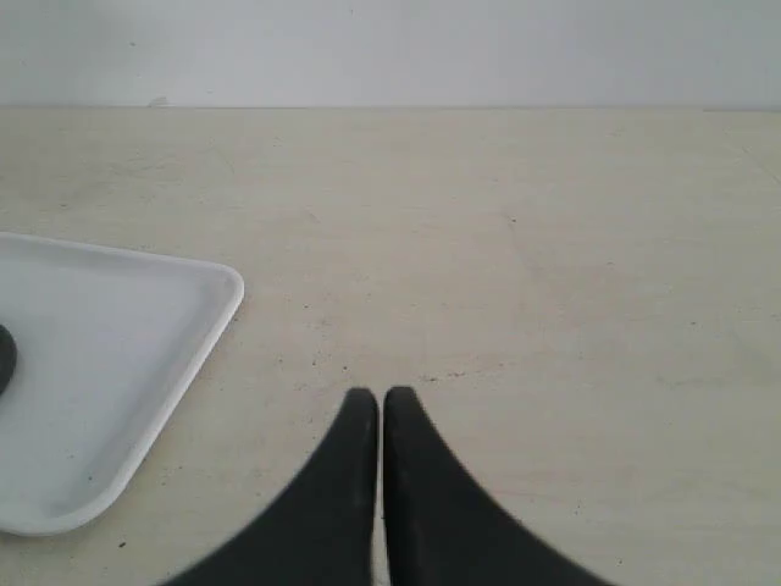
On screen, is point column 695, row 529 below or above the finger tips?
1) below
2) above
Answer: 1
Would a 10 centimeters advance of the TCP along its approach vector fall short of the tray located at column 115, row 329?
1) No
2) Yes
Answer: 2
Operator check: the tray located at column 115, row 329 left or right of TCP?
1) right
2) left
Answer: 2
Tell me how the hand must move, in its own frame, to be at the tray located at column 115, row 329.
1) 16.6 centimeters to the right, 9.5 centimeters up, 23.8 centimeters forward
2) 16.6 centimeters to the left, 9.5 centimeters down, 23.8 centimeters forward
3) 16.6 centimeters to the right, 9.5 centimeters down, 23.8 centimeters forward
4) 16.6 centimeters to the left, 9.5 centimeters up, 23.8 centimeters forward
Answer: 2
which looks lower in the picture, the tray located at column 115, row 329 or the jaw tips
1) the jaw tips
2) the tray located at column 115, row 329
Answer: 1
